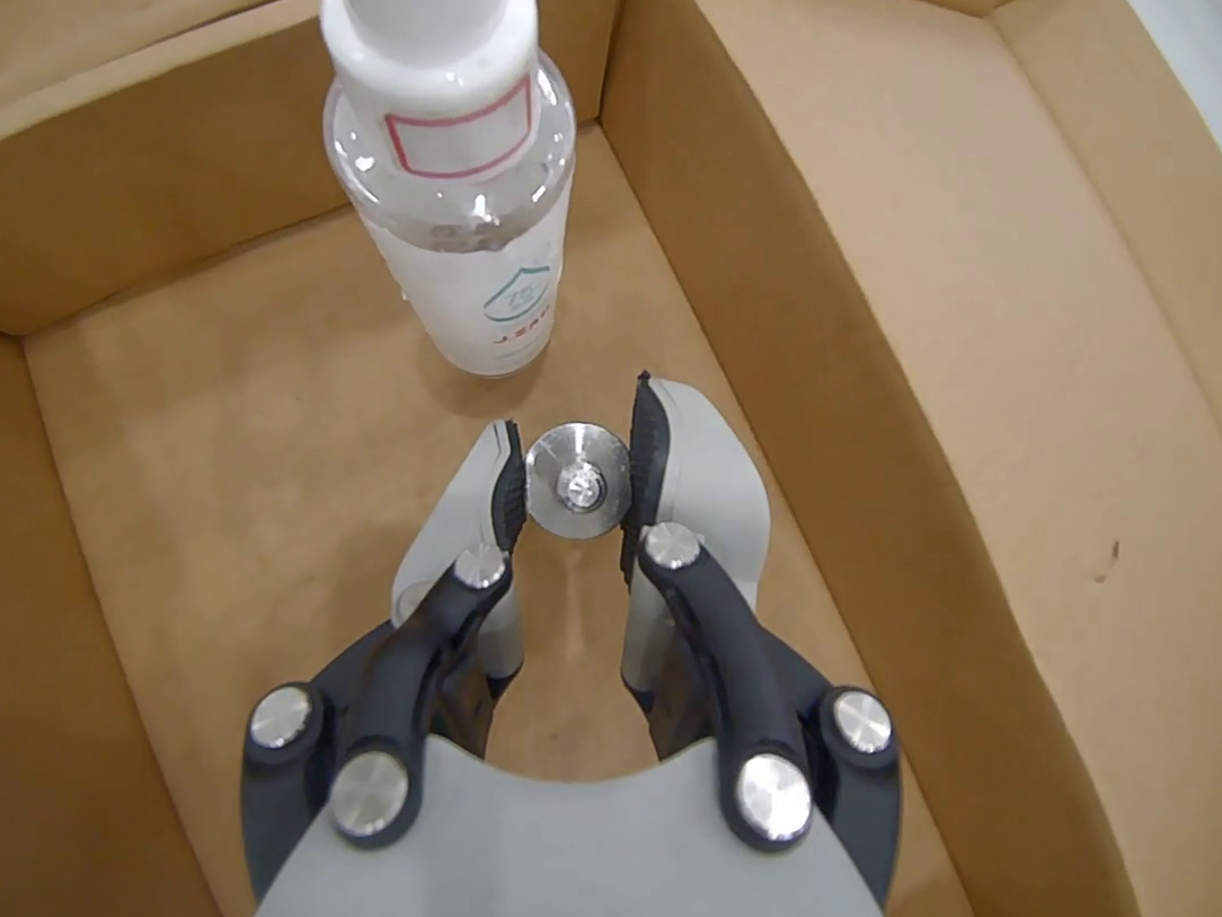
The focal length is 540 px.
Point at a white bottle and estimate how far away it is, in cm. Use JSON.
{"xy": [446, 112], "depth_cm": 6.6}
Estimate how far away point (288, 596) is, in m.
0.16
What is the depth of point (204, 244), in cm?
16.5
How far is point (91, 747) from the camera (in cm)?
12.7
